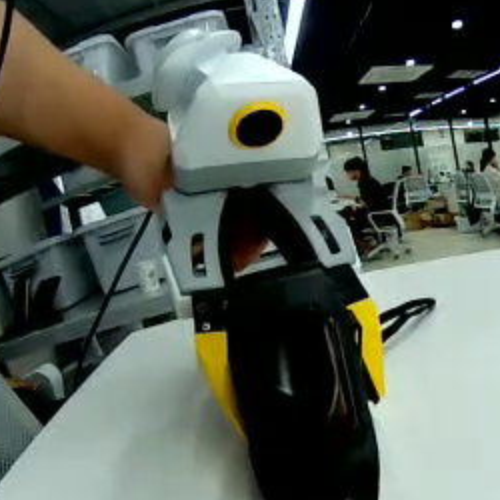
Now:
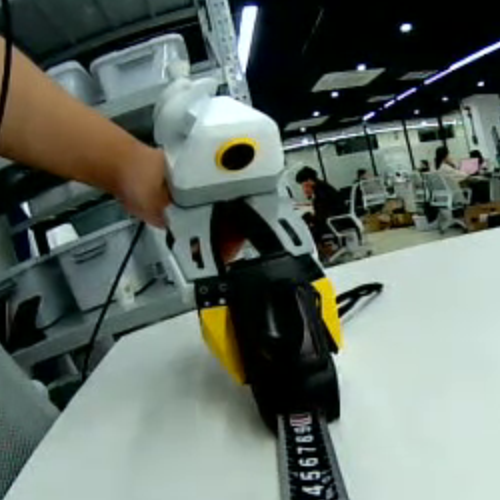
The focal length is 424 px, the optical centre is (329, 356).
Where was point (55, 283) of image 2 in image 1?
[79, 262]
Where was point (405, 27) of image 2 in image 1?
[456, 23]
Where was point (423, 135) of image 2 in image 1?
[469, 135]
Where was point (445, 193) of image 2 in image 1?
[488, 195]
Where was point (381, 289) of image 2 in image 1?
[428, 305]
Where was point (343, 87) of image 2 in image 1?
[390, 81]
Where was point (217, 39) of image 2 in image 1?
[260, 17]
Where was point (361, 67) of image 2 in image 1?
[409, 62]
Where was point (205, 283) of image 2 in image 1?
[205, 297]
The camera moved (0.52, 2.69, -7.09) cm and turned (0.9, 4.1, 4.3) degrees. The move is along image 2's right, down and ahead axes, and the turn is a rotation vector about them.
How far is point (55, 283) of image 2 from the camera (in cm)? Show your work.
In image 1: (79, 262)
Lens distortion: too large to triangulate
Depth ≈ 119.1 cm
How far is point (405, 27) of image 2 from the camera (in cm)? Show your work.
In image 1: (456, 23)
Lens distortion: too large to triangulate
Depth ≈ 349.1 cm
